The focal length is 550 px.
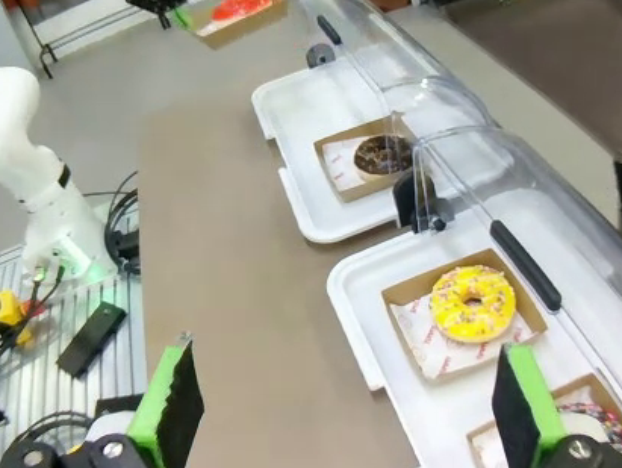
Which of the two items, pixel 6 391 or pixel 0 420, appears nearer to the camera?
pixel 0 420

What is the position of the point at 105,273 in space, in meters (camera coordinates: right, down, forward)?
(-0.393, 0.078, 1.004)

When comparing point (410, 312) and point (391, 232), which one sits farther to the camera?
point (391, 232)

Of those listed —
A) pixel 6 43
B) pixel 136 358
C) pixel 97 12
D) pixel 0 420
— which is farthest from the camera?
pixel 97 12

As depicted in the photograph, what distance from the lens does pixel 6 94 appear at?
819 mm

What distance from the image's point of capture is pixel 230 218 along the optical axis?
2.692 feet

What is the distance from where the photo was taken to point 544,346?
54.5cm

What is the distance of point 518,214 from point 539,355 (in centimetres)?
20.2

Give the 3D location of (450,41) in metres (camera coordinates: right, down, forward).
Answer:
(0.739, -1.013, 2.730)

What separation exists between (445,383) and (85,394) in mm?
595

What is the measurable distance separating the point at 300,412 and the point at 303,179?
37.1 centimetres

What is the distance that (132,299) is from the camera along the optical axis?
95.9cm

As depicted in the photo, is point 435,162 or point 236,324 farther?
point 236,324

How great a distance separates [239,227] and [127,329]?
30.0 centimetres

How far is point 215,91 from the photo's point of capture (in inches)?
44.12

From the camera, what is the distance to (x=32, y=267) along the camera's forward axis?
96.4 cm

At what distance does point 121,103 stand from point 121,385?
2651 mm

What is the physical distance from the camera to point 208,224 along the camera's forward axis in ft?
2.700

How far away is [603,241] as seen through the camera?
584mm

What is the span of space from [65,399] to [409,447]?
59.9 centimetres

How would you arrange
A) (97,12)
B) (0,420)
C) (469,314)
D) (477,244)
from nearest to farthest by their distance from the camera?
1. (469,314)
2. (477,244)
3. (0,420)
4. (97,12)

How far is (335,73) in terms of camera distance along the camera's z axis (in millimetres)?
1012

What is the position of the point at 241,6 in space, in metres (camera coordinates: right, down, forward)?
(-0.103, -0.329, 0.750)
